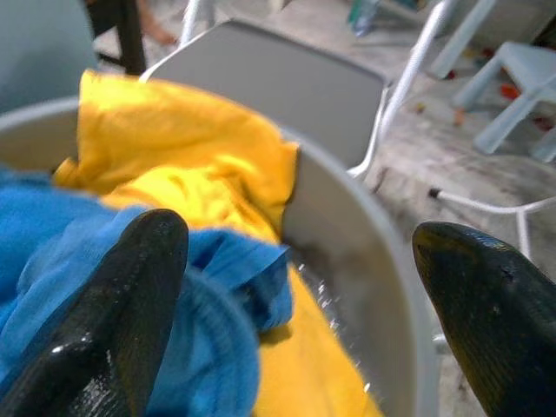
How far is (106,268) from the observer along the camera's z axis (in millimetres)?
68

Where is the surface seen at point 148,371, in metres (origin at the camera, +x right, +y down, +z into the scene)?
(-0.028, 0.035, 0.073)

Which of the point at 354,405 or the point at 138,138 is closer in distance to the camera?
the point at 354,405

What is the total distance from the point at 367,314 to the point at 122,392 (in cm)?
21.9

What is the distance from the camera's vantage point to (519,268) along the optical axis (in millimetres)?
69

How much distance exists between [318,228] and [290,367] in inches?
5.96

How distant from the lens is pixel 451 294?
84 mm

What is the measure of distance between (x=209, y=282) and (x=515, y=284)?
0.353 feet

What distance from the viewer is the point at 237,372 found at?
13.1cm

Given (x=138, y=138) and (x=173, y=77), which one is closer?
(x=138, y=138)

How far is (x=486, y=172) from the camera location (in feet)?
4.226

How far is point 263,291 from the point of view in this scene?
0.169 meters

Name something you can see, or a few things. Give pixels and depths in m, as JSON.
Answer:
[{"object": "yellow cloth", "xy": [200, 165], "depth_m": 0.315}, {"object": "blue cloth", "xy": [234, 286], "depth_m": 0.160}]

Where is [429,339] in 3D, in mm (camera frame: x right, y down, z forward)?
(88, 78, 203)

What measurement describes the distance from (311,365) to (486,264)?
0.466ft

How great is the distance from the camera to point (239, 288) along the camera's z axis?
16.5cm

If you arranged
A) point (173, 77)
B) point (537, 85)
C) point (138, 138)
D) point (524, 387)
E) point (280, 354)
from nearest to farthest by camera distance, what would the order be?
point (524, 387), point (280, 354), point (138, 138), point (173, 77), point (537, 85)

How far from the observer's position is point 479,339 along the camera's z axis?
2.88 inches
